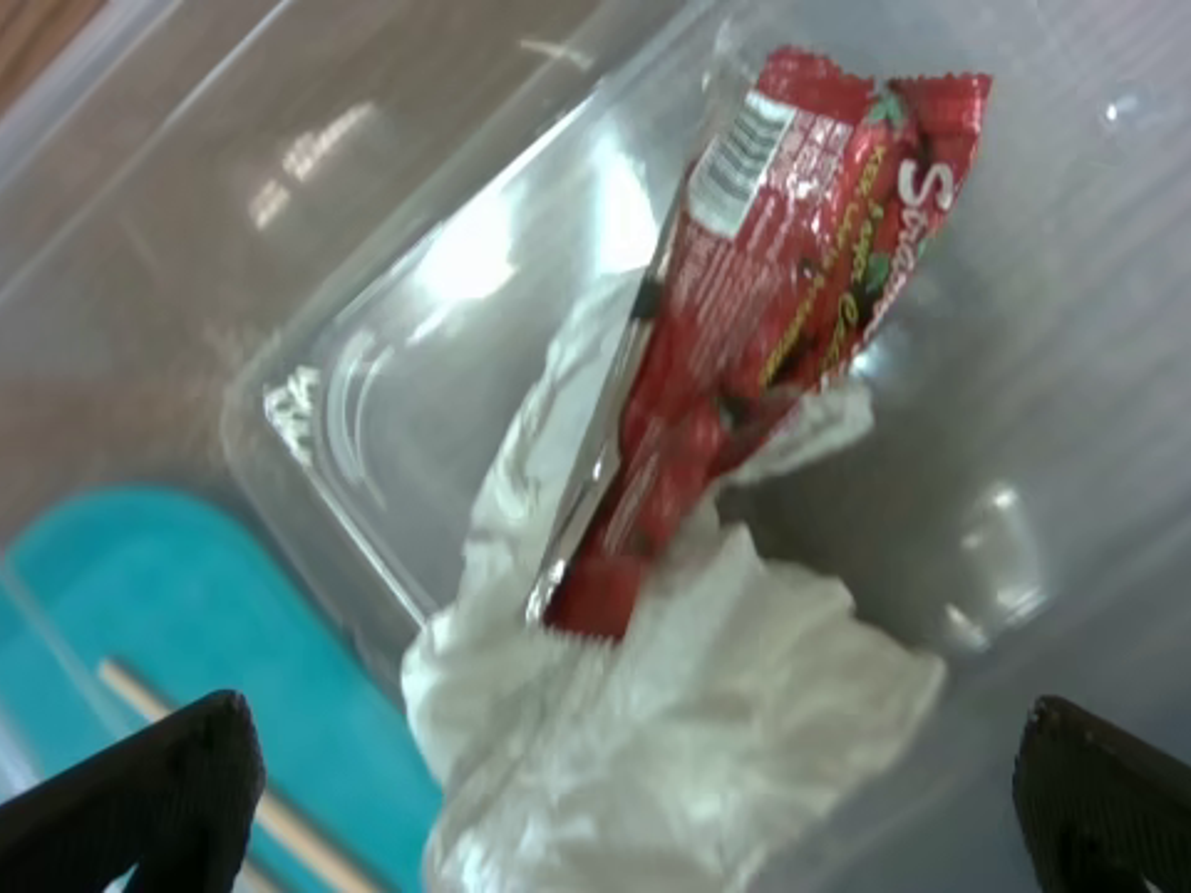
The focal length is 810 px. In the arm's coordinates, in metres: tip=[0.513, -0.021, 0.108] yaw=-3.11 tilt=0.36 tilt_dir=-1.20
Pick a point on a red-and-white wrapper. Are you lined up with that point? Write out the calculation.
Red-and-white wrapper: at (777, 274)
Where the gripper would land: (676, 589)
Error right in the picture: about 0.019 m
Error up in the picture: about 0.062 m
Picture right, in the arm's axes = (cos(yaw), sin(yaw)) = (cos(-3.11), sin(-3.11)) = (-1.000, -0.032)
Picture up, in the arm's axes = (-sin(yaw), cos(yaw)) = (0.032, -1.000)
Move = error right * picture right + error up * picture up = 0.019 * (-1.000, -0.032) + 0.062 * (0.032, -1.000) = (-0.017, -0.063) m
New position = tip + move = (0.513, -0.021) + (-0.017, -0.063) = (0.496, -0.084) m
Distance to move = sqrt((-0.017)^2 + (-0.063)^2) = 0.065 m
Lined up (within 0.02 m)? 0.065 >= 0.02, so no
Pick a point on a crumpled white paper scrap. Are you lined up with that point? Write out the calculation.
Crumpled white paper scrap: at (666, 683)
Where the gripper would land: (676, 589)
Error right in the picture: about -0.002 m
Error up in the picture: about -0.019 m
Picture right, in the arm's axes = (cos(yaw), sin(yaw)) = (cos(-3.11), sin(-3.11)) = (-1.000, -0.032)
Picture up, in the arm's axes = (-sin(yaw), cos(yaw)) = (0.032, -1.000)
Move = error right * picture right + error up * picture up = -0.002 * (-1.000, -0.032) + (-0.019) * (0.032, -1.000) = (0.001, 0.019) m
New position = tip + move = (0.513, -0.021) + (0.001, 0.019) = (0.514, -0.002) m
Distance to move = sqrt(0.001^2 + 0.019^2) = 0.019 m
Lined up (within 0.02 m)? 0.019 < 0.02, so yes
